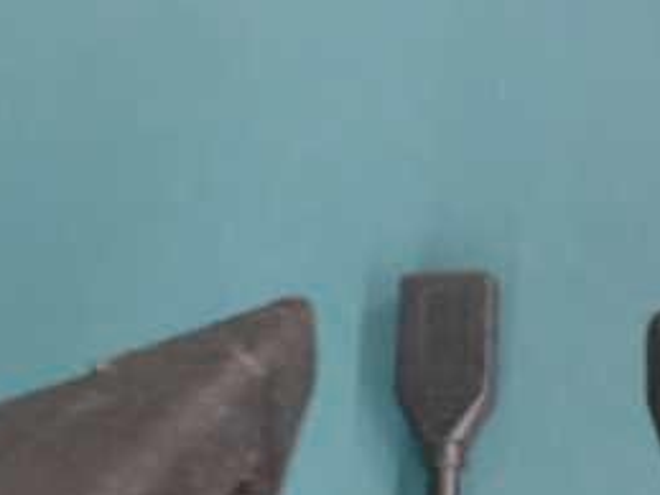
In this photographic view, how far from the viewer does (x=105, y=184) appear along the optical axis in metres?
0.292

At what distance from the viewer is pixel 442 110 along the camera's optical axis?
11.52 inches

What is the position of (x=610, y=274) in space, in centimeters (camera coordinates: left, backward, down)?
(-4.9, -28.0, 0.5)

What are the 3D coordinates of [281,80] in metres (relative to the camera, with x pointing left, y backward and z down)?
(0.009, -0.297, -0.030)

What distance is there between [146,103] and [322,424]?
6.8 centimetres

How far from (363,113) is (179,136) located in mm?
33

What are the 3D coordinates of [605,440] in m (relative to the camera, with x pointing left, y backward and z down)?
(-0.046, -0.272, 0.033)

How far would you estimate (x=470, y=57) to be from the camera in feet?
0.971

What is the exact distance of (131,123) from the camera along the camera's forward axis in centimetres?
29.6

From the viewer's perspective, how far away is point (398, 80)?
0.295 m

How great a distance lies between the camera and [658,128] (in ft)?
0.948

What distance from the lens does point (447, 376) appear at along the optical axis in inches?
10.68

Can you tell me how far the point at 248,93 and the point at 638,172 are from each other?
2.83 inches

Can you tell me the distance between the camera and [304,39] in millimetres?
300

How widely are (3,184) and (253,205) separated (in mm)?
45

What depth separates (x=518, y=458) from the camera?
272mm
